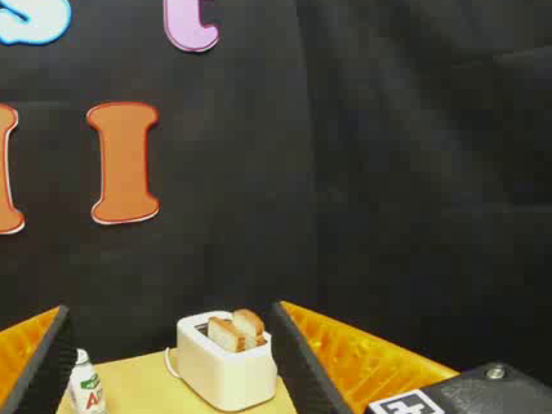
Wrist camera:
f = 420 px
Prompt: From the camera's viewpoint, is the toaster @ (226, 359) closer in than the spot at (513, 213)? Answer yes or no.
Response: Yes

